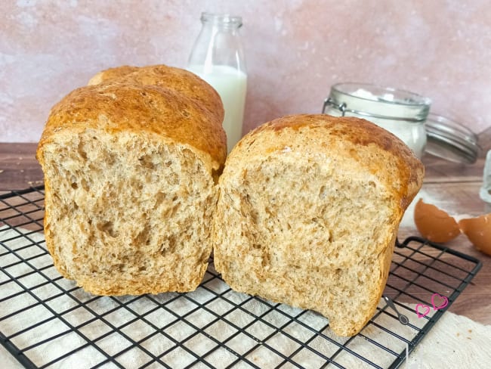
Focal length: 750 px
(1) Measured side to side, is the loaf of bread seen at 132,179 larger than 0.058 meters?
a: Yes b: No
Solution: a
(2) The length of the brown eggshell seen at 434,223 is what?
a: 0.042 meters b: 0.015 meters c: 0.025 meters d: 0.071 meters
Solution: a
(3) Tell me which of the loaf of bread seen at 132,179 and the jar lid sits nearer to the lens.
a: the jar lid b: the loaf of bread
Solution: b
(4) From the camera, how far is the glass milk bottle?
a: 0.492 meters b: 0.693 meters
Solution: b
